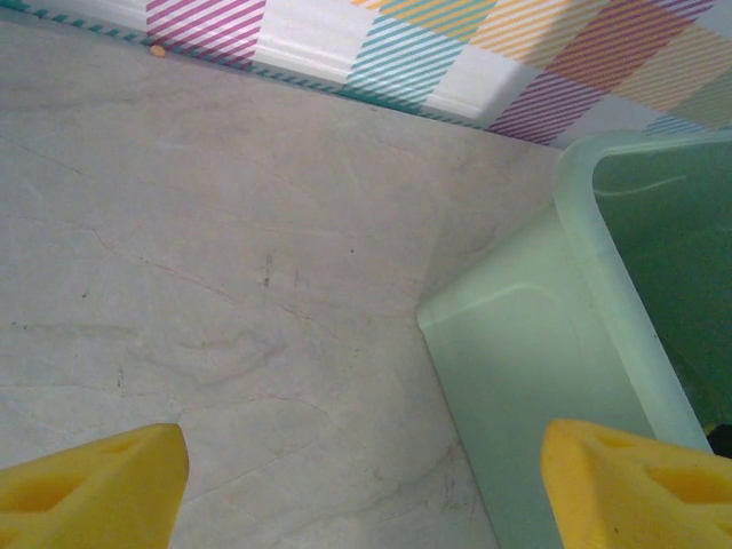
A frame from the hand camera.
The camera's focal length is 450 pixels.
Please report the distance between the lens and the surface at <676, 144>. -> ~24.5 centimeters
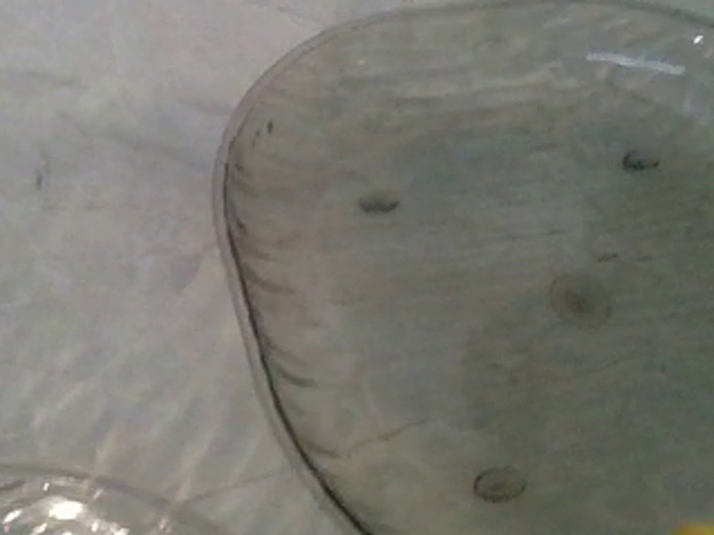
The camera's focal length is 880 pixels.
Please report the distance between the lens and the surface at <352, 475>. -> ~15.8 centimeters
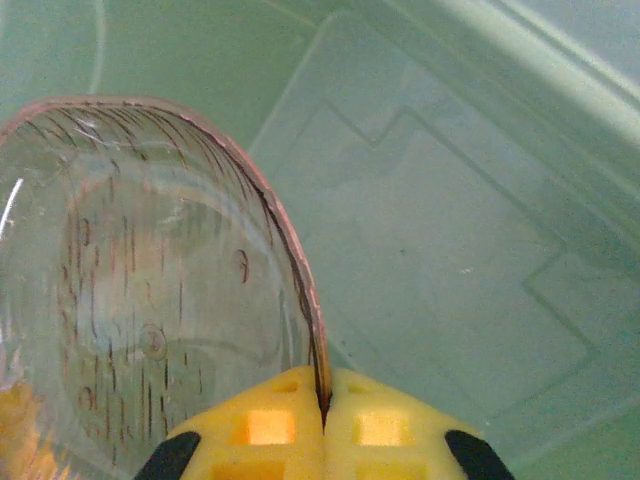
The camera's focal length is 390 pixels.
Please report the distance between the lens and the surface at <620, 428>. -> ~22.9 centimeters
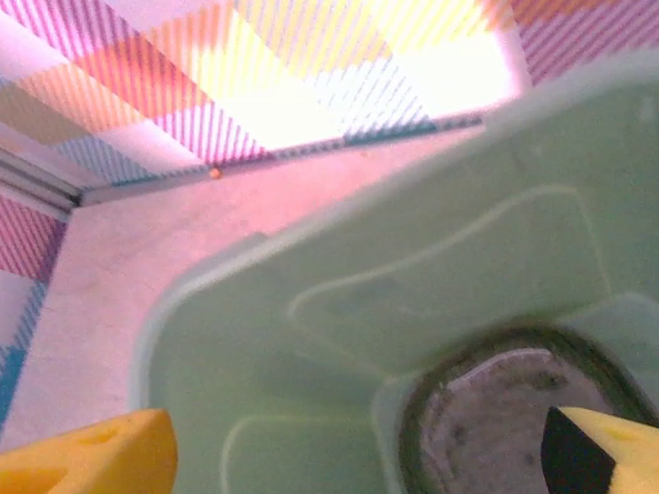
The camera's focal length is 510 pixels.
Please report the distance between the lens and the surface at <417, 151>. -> ~42.5 centimeters
